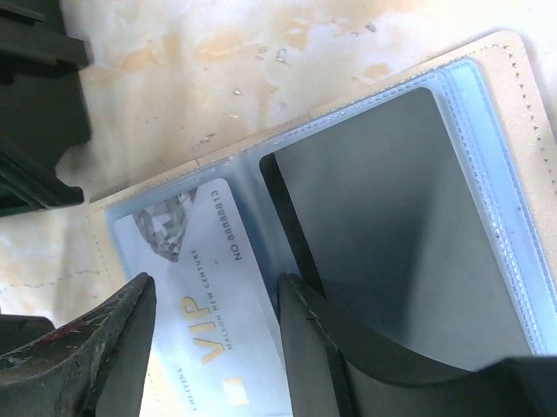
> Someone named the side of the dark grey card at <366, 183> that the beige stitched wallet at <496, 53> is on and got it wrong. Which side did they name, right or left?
left
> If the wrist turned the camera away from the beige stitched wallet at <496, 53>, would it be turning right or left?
left
